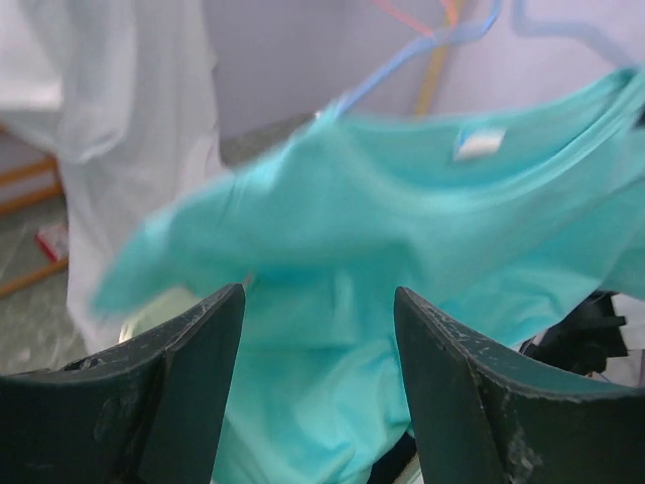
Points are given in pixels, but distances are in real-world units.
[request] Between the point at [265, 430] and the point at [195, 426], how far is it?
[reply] 0.304 metres
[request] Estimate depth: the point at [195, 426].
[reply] 0.097 metres
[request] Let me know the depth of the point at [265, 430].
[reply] 0.371 metres
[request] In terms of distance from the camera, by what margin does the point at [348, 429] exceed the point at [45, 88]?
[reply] 0.081 metres
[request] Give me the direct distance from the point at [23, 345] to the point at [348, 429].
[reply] 0.431 metres
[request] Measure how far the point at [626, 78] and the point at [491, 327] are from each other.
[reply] 0.247 metres
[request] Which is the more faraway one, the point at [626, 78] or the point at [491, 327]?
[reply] The point at [491, 327]
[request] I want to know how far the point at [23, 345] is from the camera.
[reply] 0.500 metres
